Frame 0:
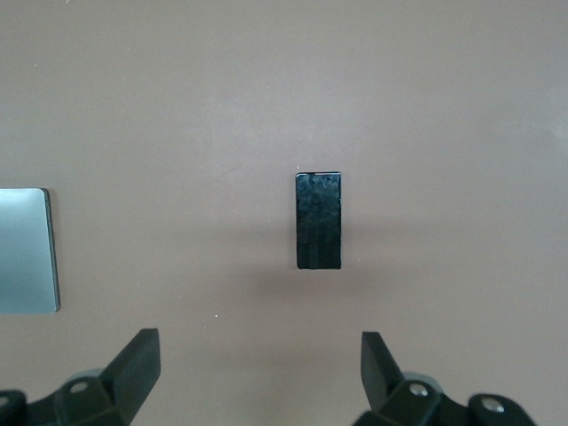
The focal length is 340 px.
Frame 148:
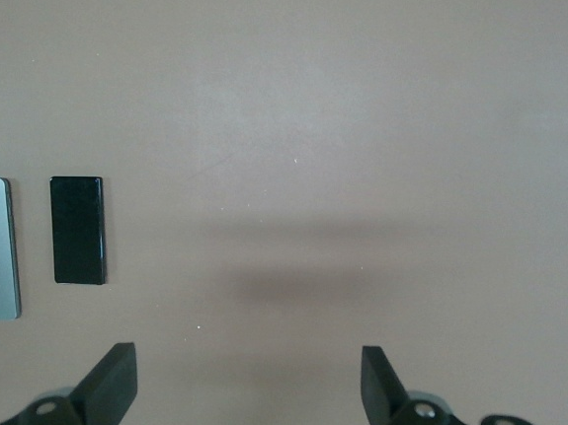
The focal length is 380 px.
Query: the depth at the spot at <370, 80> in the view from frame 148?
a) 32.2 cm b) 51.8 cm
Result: b)
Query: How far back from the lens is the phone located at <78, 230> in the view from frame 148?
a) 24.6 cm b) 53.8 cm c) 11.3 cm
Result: b)
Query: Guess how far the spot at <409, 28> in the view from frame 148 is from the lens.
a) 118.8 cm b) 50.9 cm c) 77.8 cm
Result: b)
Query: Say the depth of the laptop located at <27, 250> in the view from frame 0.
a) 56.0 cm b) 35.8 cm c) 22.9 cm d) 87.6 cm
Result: a)
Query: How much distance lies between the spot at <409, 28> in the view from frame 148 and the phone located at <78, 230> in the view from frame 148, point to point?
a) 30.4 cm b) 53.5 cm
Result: b)
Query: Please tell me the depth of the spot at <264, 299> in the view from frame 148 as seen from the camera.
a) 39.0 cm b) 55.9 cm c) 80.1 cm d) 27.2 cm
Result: b)
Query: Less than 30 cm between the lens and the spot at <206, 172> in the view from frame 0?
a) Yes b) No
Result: b)
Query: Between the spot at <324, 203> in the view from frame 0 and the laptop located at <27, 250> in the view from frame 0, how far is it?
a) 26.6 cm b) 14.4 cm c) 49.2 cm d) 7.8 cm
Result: c)
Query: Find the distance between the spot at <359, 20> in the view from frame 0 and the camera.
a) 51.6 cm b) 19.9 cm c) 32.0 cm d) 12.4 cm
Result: a)
